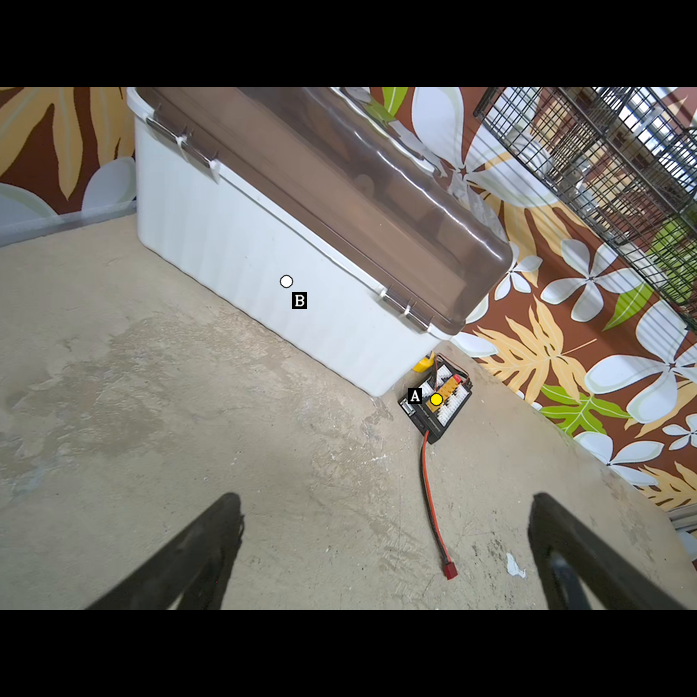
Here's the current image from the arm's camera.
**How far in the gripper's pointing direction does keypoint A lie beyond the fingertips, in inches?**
Still 10.4 inches.

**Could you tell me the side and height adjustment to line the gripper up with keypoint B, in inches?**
Jog 3.6 inches left and 0.5 inches up.

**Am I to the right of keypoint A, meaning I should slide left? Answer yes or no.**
No

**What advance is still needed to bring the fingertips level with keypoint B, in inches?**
Keypoint B is 8.7 inches ahead.

